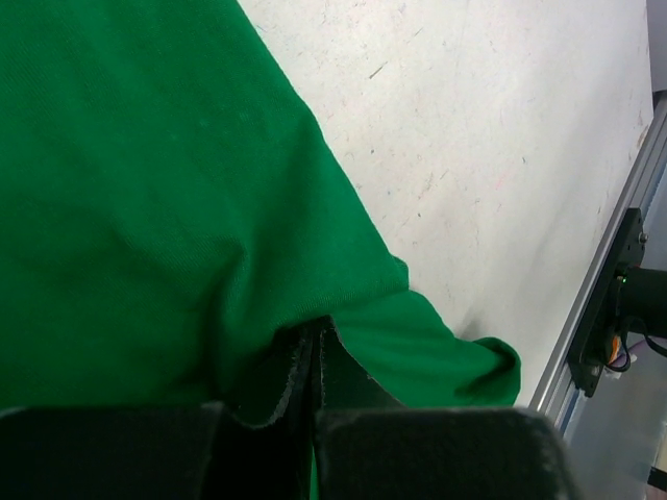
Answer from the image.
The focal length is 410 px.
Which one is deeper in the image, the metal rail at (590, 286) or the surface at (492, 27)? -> metal rail at (590, 286)
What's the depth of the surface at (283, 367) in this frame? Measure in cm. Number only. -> 9.6
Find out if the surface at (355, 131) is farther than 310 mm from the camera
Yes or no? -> No
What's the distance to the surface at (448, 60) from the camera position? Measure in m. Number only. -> 0.196
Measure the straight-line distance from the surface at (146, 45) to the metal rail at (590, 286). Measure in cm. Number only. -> 39.4
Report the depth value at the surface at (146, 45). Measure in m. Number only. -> 0.103
